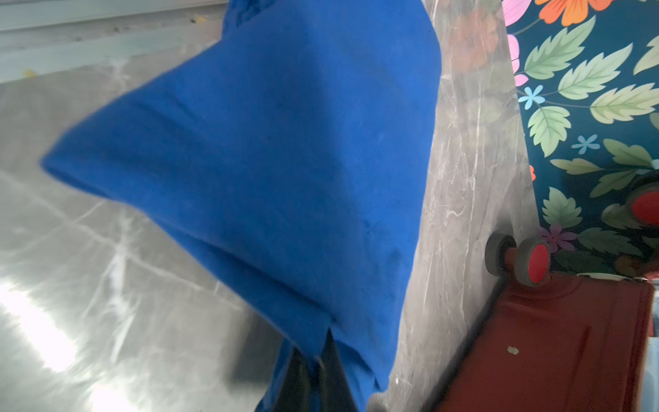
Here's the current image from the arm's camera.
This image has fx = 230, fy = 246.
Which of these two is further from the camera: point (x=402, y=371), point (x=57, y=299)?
The more distant is point (x=402, y=371).
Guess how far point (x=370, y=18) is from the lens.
Depth: 15.9 cm.
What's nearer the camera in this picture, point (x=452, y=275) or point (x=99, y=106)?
Point (x=99, y=106) is closer to the camera.
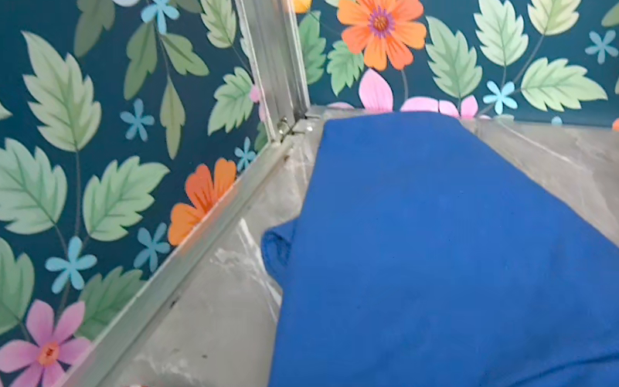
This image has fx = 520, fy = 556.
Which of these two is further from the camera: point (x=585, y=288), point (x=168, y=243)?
The more distant is point (x=168, y=243).
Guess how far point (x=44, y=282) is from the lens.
Depth: 37.4 cm.
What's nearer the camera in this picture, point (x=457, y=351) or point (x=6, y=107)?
Point (x=457, y=351) is closer to the camera.
